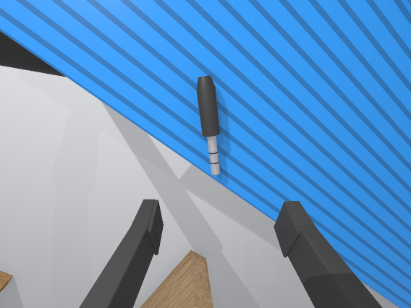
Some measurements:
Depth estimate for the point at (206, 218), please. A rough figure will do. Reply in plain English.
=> 1156 millimetres or so.
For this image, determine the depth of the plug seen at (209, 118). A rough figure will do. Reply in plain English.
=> 125 millimetres.
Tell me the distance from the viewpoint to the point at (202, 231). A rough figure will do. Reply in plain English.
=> Close to 1179 millimetres.
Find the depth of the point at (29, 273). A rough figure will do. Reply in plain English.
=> About 1124 millimetres from the camera.
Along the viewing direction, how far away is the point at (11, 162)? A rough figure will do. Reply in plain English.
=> About 935 millimetres from the camera.
